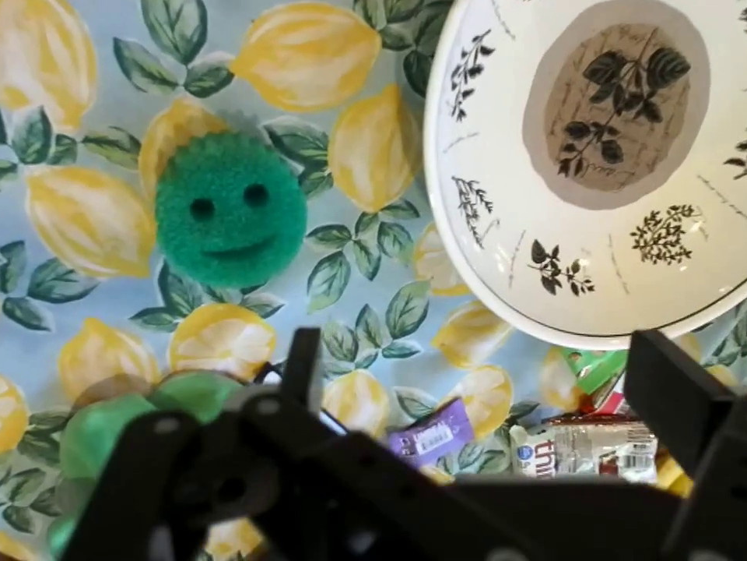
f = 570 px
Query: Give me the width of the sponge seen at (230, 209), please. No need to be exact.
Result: Just about 96 mm.
